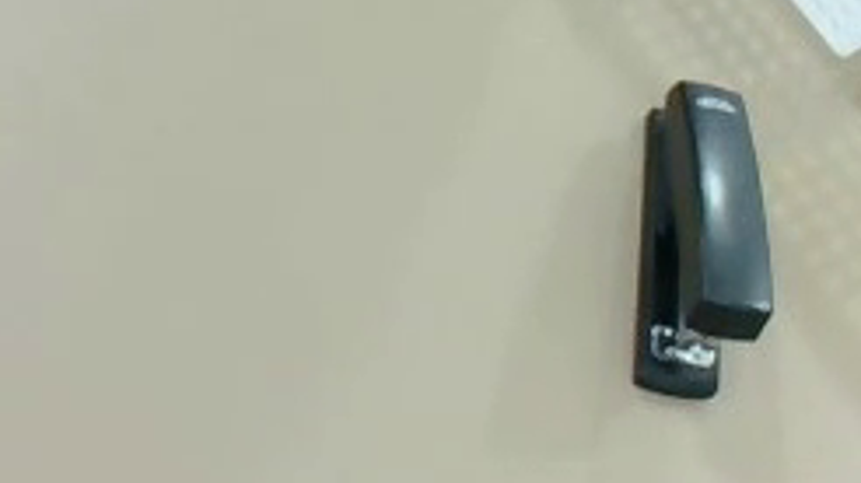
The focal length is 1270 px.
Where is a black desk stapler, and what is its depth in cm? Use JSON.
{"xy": [708, 257], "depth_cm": 42.1}
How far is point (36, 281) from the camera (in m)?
0.445
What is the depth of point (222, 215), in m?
0.466
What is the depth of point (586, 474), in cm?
44.0
